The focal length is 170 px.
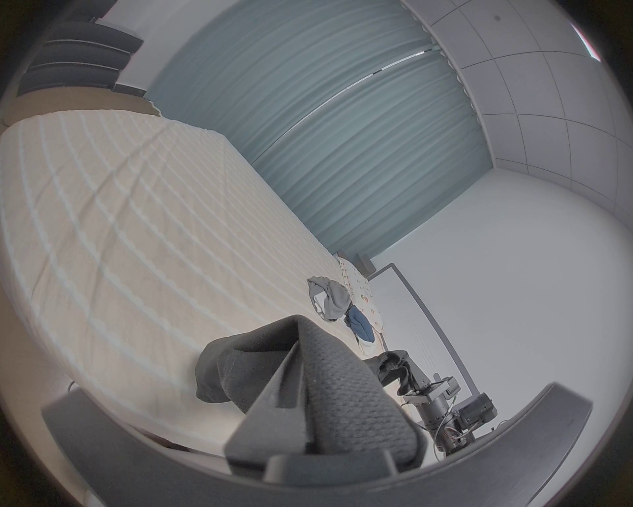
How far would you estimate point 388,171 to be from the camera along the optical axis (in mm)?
1581

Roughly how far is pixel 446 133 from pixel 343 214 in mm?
1533

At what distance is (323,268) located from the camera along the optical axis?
3.898ft

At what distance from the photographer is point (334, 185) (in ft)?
5.345

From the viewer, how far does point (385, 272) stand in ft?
5.770

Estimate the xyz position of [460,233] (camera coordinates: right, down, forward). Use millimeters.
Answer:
(1472, -201, 1411)

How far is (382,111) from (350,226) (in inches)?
48.87

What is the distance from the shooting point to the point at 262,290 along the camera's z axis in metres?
0.509

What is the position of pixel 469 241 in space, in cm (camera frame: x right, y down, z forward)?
(146.5, -11.3, 127.7)

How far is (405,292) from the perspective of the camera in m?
1.430

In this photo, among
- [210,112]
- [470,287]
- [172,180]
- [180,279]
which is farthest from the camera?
[210,112]

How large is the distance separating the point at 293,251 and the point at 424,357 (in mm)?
1127

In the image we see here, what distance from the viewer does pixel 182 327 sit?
246 millimetres

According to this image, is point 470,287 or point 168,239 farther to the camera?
point 470,287

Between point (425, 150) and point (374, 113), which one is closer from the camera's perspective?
point (374, 113)

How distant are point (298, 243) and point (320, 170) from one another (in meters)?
0.894

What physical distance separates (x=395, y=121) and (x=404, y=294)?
166.2 cm

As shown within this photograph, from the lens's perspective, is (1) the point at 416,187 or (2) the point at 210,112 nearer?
(2) the point at 210,112

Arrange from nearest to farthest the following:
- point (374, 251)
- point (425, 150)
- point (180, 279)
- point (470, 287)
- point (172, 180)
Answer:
point (180, 279) → point (172, 180) → point (470, 287) → point (425, 150) → point (374, 251)

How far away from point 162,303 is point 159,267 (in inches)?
3.01

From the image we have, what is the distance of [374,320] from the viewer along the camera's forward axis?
124.8 centimetres

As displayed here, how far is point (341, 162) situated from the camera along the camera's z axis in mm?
1523

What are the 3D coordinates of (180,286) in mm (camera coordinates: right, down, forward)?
(-274, 66, 289)
